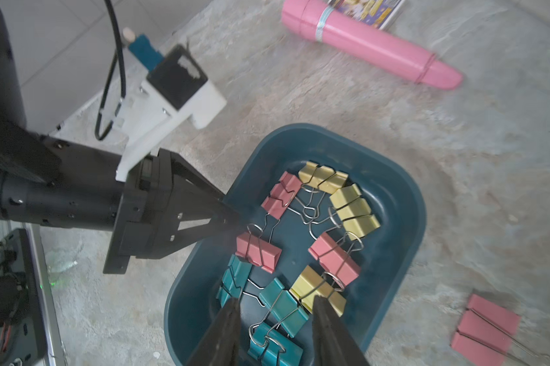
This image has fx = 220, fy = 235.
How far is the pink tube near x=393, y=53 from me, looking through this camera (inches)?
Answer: 10.0 inches
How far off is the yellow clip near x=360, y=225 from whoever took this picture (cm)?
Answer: 22.0 centimeters
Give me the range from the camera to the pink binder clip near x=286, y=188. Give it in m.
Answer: 0.253 meters
